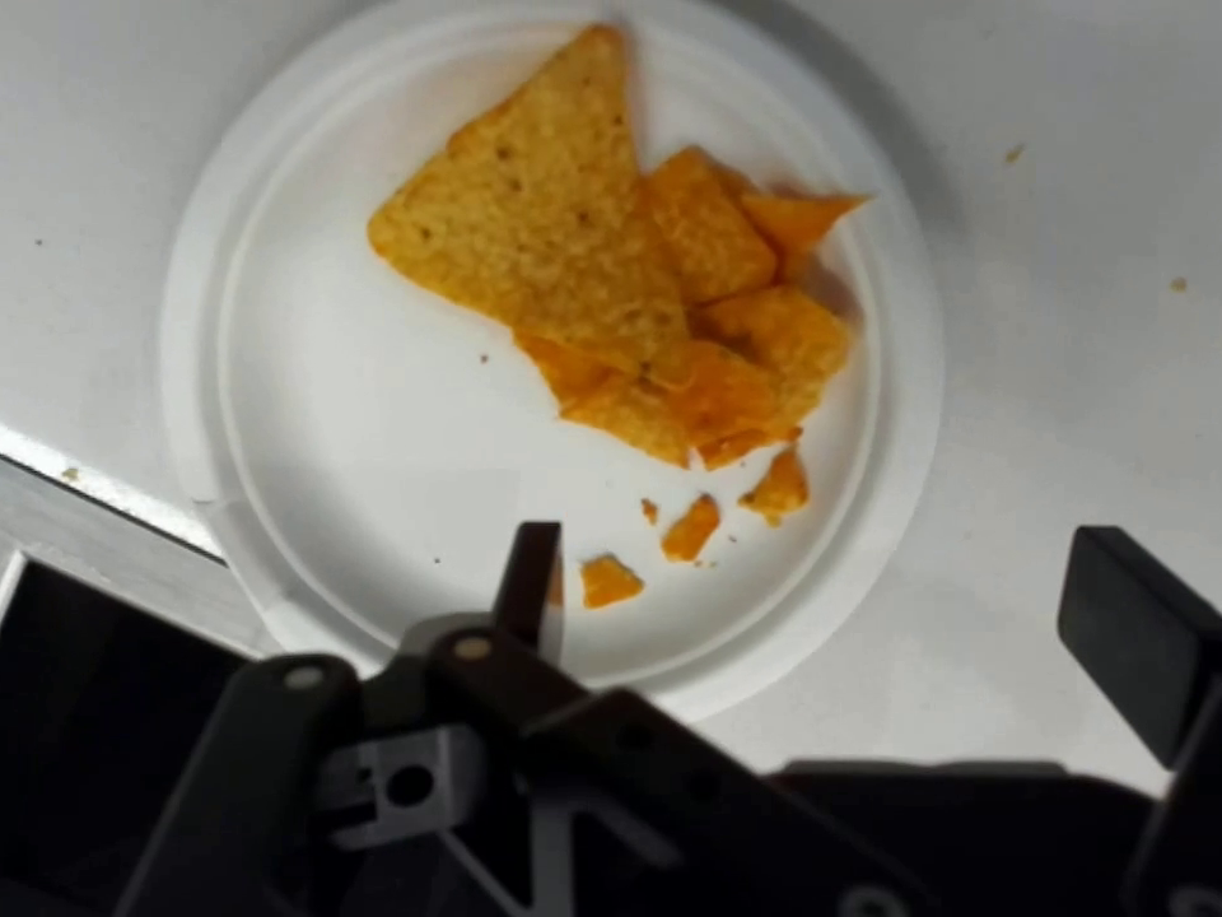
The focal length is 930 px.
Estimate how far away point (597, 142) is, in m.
0.174
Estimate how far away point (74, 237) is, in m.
0.184
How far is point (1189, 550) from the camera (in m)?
0.207
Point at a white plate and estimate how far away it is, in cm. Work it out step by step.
Position in the image: (371, 450)
Edge pixels: (169, 284), (941, 395)
Apparent size = √((941 - 169)² + (395 - 284)²) = 780 px
Physical size ≈ 15.6 cm
Depth = focal length × physical size / apparent size = 930 × 15.6 / 780 = 18.6 cm
